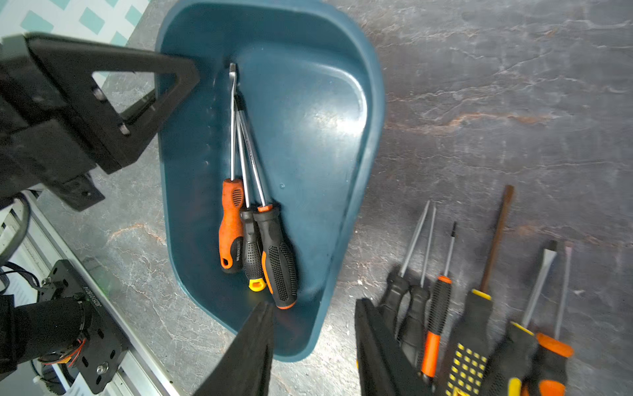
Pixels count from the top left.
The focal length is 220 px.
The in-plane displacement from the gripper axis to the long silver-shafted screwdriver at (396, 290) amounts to 8 cm to the right and 8 cm down.
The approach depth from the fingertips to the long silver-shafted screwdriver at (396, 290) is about 8 cm.
